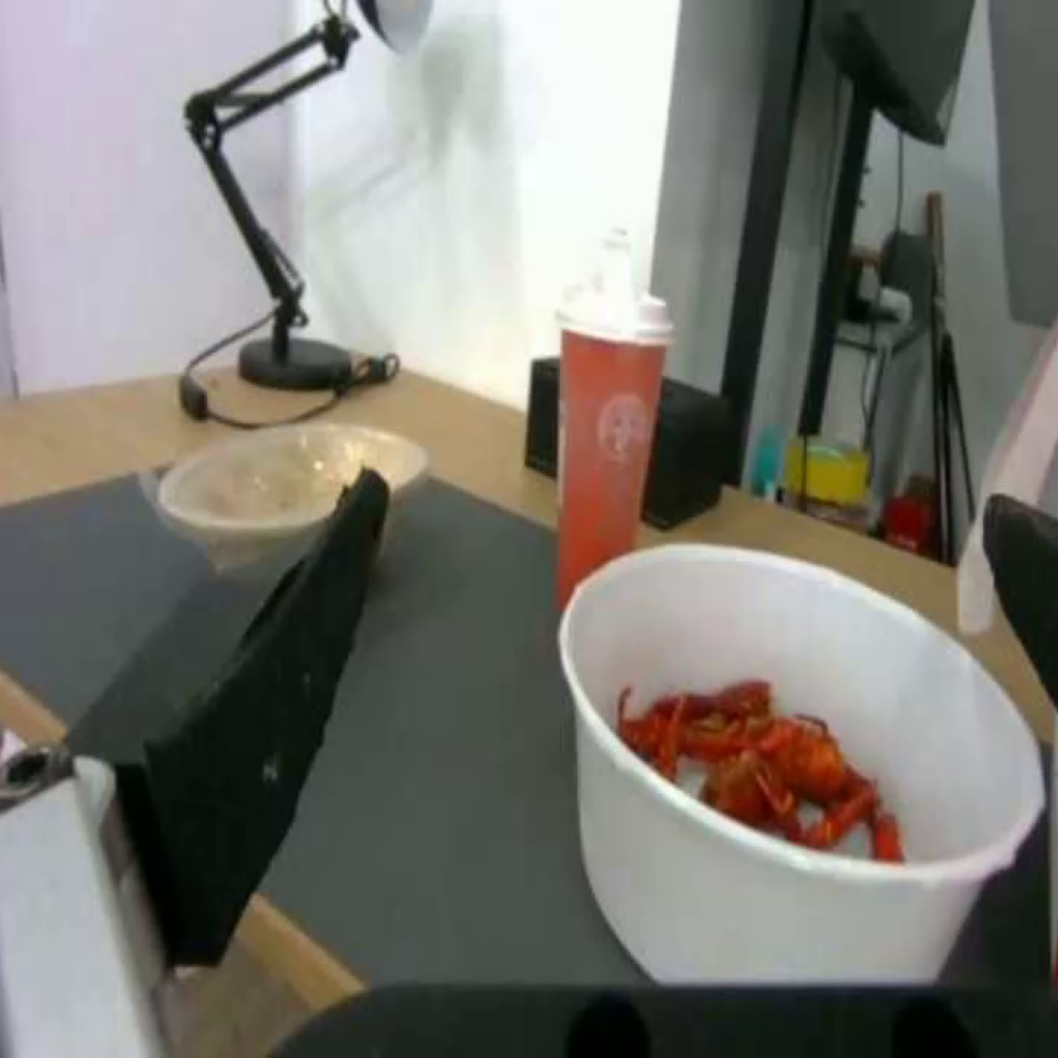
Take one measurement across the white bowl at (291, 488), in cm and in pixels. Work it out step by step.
Actual size ≈ 19.3 cm
Edge pixels: (160, 515), (426, 461)
Size in the image = √((426 - 160)² + (515 - 461)²) = 271 px
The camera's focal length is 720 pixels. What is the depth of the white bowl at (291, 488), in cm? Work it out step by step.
Depth = focal length · actual size / size in the image = 720 · 19.3 / 271 = 51.3 cm
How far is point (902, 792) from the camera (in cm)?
42.5
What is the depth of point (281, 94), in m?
0.880
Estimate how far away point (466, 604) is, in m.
0.571
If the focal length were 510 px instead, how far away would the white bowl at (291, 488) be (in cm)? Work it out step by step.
Depth = focal length · actual size / size in the image = 510 · 19.3 / 271 = 36.3 cm
